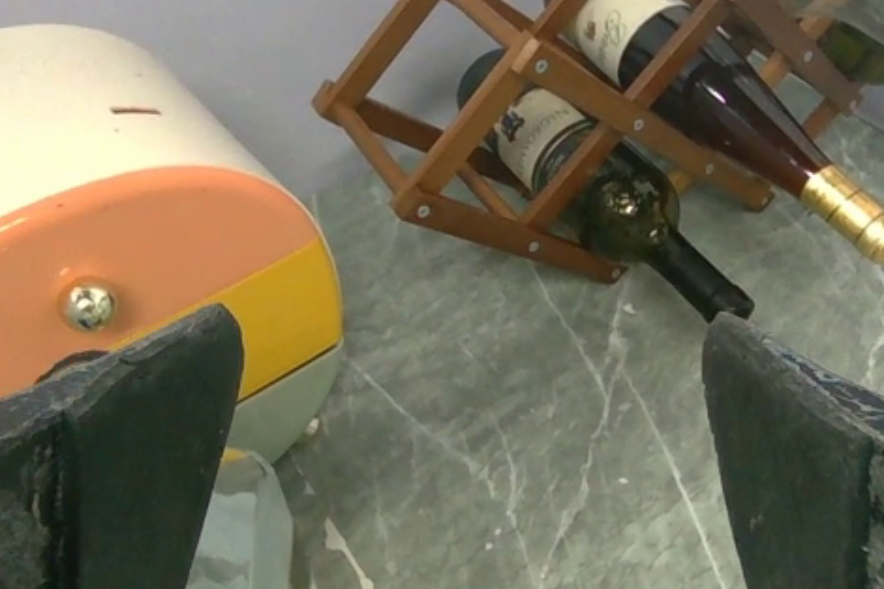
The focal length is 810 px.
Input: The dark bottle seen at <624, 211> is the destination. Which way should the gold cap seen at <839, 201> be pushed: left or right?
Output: left
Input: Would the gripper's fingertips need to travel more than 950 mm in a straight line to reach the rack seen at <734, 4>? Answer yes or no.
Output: No.
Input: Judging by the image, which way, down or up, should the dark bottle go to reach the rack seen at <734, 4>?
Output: up
